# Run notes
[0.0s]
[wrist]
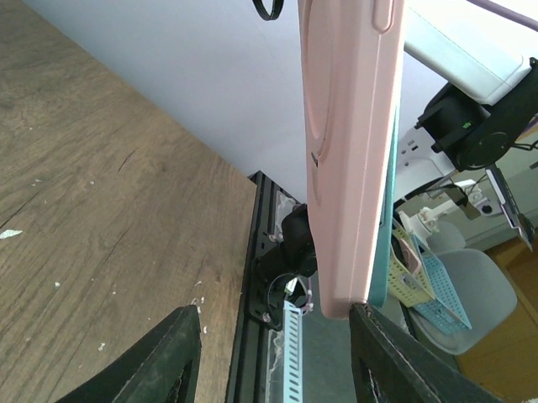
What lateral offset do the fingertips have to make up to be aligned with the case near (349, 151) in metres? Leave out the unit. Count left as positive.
-0.017
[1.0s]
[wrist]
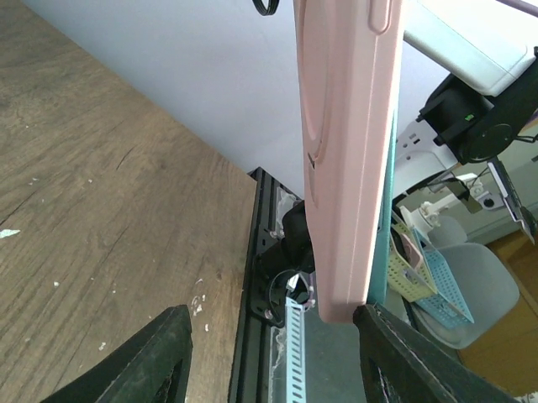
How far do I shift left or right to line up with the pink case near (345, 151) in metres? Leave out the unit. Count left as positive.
-0.016
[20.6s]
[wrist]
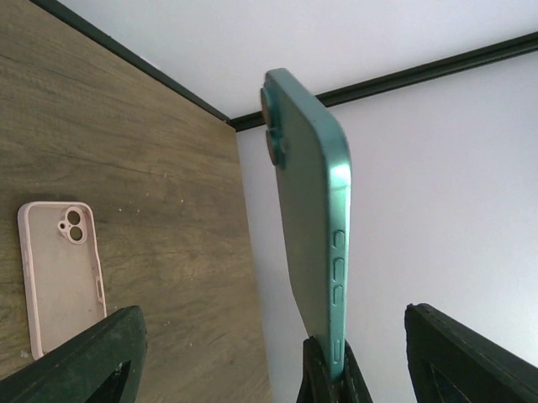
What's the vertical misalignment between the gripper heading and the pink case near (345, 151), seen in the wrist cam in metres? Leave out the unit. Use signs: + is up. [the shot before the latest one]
0.051
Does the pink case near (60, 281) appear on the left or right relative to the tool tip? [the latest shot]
left
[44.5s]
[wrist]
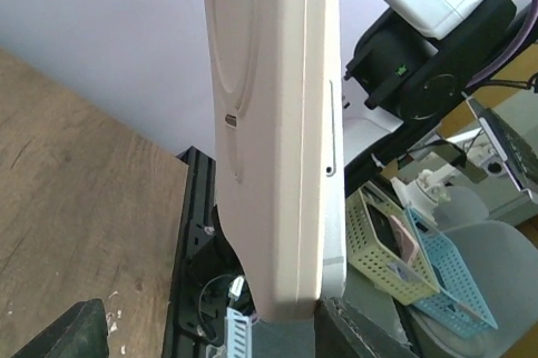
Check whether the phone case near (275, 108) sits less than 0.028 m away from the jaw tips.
No
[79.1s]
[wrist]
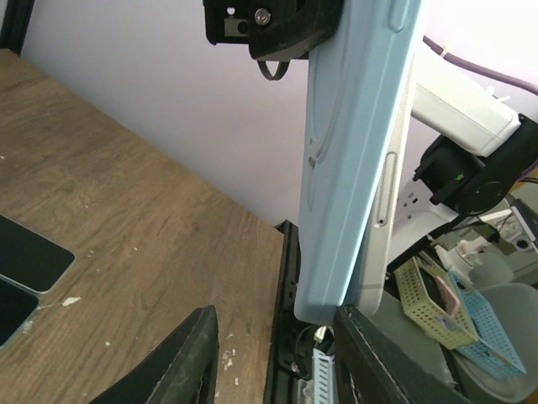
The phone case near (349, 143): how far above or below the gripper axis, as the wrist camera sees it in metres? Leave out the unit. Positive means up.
0.052
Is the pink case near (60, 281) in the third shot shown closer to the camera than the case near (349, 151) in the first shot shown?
No
